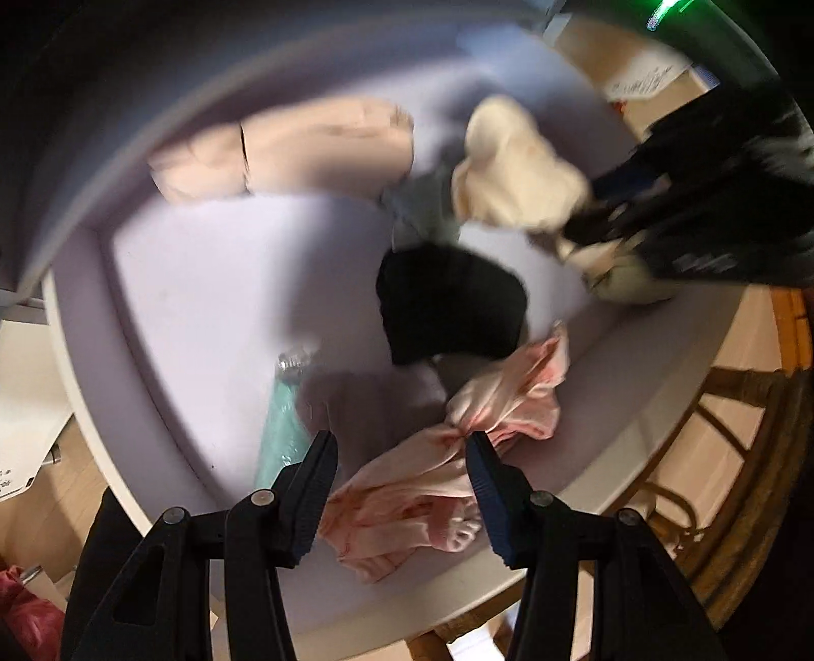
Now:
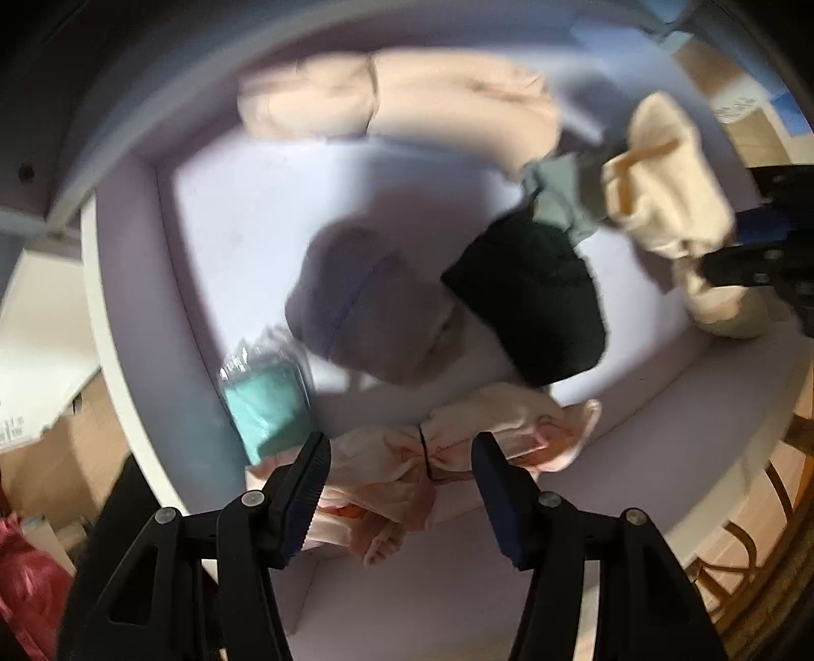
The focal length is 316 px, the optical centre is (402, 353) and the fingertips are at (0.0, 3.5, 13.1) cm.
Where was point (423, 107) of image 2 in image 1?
[288, 161]
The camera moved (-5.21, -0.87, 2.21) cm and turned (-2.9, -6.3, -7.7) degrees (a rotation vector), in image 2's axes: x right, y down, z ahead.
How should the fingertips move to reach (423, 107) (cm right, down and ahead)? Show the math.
Match in image 1: (288, 161)
Lens distortion: too large to triangulate
Depth ≈ 13.3 cm
Right of the camera ≈ 1.1 cm
Down from the camera ≈ -13.4 cm
From the fingertips = (right, down, depth) − fingertips = (1.1, -13.4, 13.3) − (0.0, 3.5, 13.1) = (1.1, -16.9, 0.2) cm
Would the fingertips close on that exact spot? no
